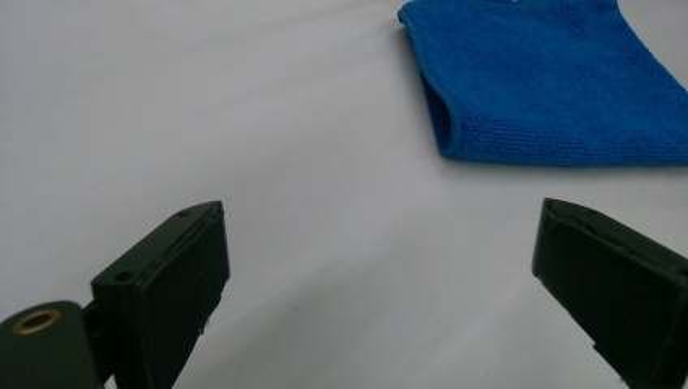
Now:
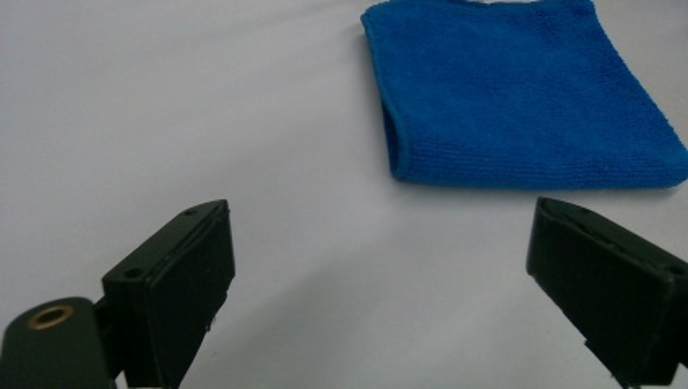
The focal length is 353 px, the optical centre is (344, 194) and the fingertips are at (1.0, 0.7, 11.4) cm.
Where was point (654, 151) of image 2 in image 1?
[685, 130]
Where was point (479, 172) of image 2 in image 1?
[525, 148]
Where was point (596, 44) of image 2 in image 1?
[621, 36]
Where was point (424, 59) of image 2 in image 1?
[461, 49]
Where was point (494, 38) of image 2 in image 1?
[524, 30]
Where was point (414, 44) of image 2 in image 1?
[451, 36]
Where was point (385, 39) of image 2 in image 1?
[425, 31]
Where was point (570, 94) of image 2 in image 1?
[601, 80]
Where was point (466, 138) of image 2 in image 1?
[511, 117]
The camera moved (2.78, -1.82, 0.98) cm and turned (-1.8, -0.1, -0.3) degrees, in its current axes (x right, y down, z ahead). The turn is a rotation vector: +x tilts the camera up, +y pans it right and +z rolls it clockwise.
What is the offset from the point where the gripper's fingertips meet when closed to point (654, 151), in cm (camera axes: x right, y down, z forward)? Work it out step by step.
Match in image 1: (685, 130)
Lens distortion: small
Without the rotation = (685, 130) rotated by (1.8, 0.1, 0.3) degrees = (689, 120)
Shift in x = 689 - 654 = 35 px
Pixels from centre = 689 - 344 = 345 px
Depth = (focal length × move right - pixels from centre × move ahead) / shift = (353 × 2.78 - 345 × 0.98) / 35 = (981.34 - 338.1) / 35 = 643.24 / 35 = 18.4 cm
Right of the camera ≈ 16.3 cm
Down from the camera ≈ -2.3 cm
Offset = (right, down, depth) - fingertips = (16.3, -2.3, 18.4) - (1.0, 0.7, 11.4) = (15.3, -3.0, 7.0) cm
Between the fingers? no
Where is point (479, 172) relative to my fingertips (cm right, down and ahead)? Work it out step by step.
Match in image 1: (525, 148)
Lens distortion: small
Without the rotation = (525, 148) rotated by (1.8, 0.1, 0.3) degrees = (527, 138)
Shift in x = 527 - 479 = 48 px
Pixels from centre = 527 - 344 = 183 px
Depth = (focal length × move right - pixels from centre × move ahead) / shift = (353 × 2.78 - 183 × 0.98) / 48 = (981.34 - 179.34) / 48 = 802 / 48 = 16.7 cm
Right of the camera = (x - centre x) × depth / focal length = (479 - 344) × 16.7 / 353 = 6.4 cm
Down from the camera = (y - centre y) × depth / focal length = (172 - 194) × 16.7 / 353 = -1.0 cm
Offset = (right, down, depth) - fingertips = (6.4, -1.0, 16.7) - (1.0, 0.7, 11.4) = (5.4, -1.7, 5.3) cm
Between the fingers? no
